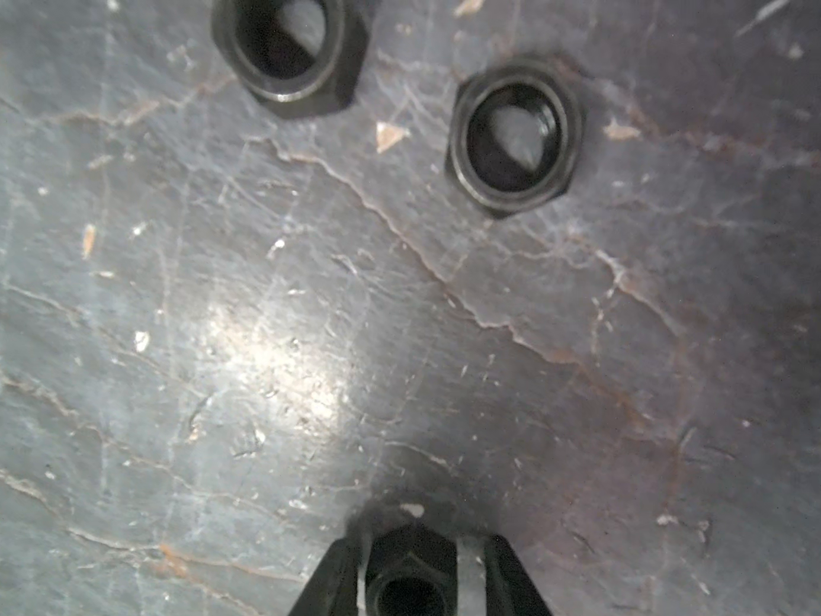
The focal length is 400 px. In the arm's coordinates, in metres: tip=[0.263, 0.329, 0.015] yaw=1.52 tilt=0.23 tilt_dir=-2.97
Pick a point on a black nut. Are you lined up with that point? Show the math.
Black nut: at (410, 592)
Spot straight below the gripper: (424, 571)
Gap right in the image ~ -0.003 m
Gap up in the image ~ -0.002 m
Image right, in the arm's axes = (cos(yaw), sin(yaw)) = (cos(1.52), sin(1.52)) = (0.051, 0.999)
Image up, in the arm's axes = (-sin(yaw), cos(yaw)) = (-0.999, 0.051)
Move = gap right * image right + gap up * image up = -0.003 * (0.051, 0.999) + (-0.002) * (-0.999, 0.051) = (0.002, -0.003) m
New position = tip + move = (0.263, 0.329) + (0.002, -0.003) = (0.265, 0.326) m
Length of the move = sqrt(0.002**2 + (-0.003)**2) = 0.004 m
Lined up (within 0.02 m)? 0.004 < 0.02, so yes
